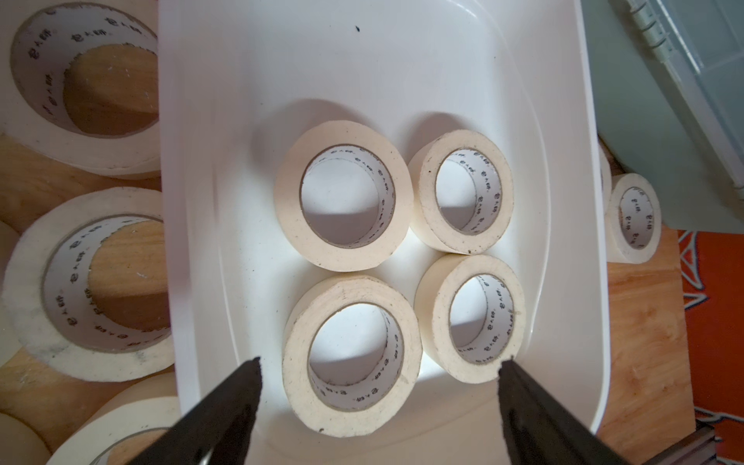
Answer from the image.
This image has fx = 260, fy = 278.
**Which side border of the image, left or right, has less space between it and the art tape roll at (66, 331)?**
left

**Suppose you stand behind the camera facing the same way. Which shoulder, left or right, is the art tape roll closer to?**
left

